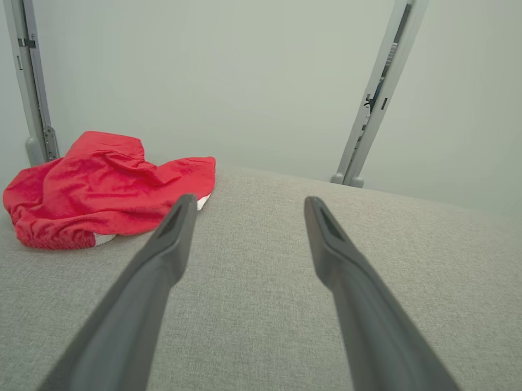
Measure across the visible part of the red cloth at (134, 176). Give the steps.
Physical size ~ 26.8 cm
Edge pixels: (7, 211), (205, 157)
Size in the image = sqrt((205 - 7)**2 + (211 - 157)**2) = 205 px
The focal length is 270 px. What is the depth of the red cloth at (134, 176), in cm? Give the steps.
Distance from the camera = focal length * physical size / size in the image = 270 * 26.8 / 205 = 35.3 cm
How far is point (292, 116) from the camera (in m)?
0.82
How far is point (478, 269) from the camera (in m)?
0.34
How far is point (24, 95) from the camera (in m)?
0.71
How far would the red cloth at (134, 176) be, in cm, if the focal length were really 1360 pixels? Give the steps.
Distance from the camera = focal length * physical size / size in the image = 1360 * 26.8 / 205 = 177.8 cm
